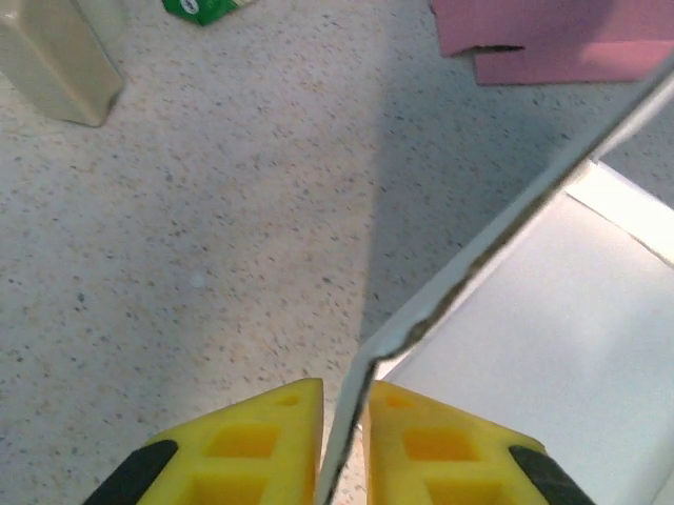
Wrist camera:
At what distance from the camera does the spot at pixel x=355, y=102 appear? 11.0 inches
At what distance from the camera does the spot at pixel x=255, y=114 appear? 10.7 inches
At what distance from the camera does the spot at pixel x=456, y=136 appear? 10.7 inches
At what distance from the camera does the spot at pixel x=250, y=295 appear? 9.0 inches
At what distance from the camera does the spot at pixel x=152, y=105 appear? 10.7 inches
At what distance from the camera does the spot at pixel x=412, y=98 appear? 11.1 inches
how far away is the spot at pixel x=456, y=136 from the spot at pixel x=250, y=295 6.6 inches
